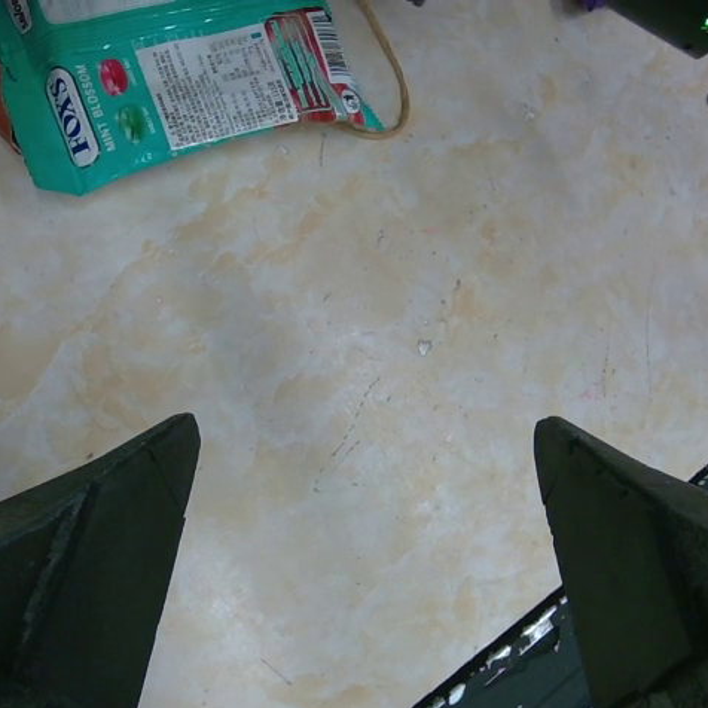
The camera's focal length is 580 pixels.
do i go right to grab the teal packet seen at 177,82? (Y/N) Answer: N
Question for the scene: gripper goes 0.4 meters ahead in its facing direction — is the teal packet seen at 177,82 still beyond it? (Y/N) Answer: N
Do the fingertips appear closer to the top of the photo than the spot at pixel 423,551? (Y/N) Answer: Y
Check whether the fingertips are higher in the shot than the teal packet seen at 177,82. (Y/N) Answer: N
